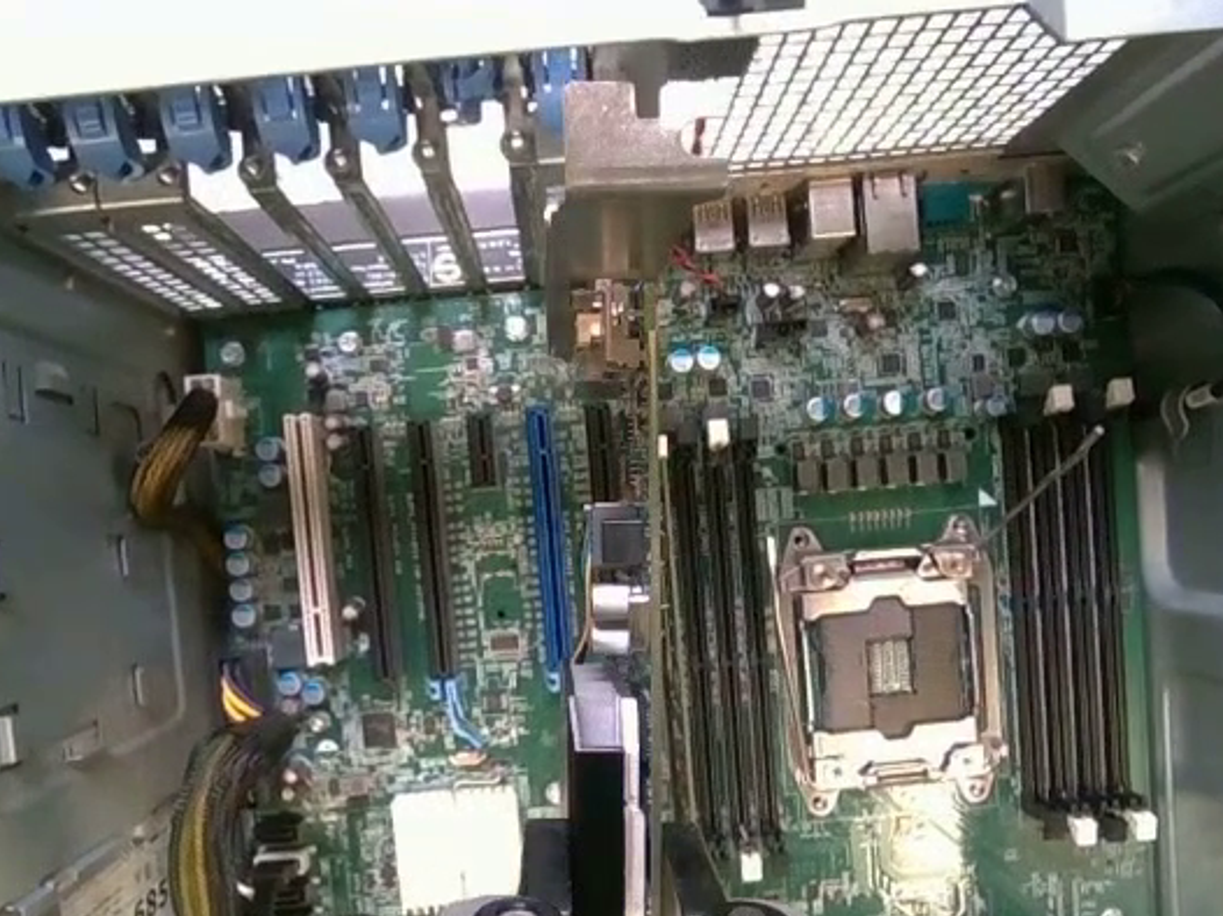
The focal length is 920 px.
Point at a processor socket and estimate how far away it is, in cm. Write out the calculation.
Location: (889, 649)
Edges: (882, 550), (899, 782)
Apparent size = √((899 − 882)² + (782 − 550)²) = 233 px
Actual size ≈ 8.1 cm
Distance = focal length × actual size / apparent size = 920 × 8.1 / 233 = 32.0 cm
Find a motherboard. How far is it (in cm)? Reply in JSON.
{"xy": [910, 710], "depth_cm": 32.1}
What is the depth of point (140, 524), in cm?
27.9
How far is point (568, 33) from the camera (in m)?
0.167
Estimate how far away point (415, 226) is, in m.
0.251
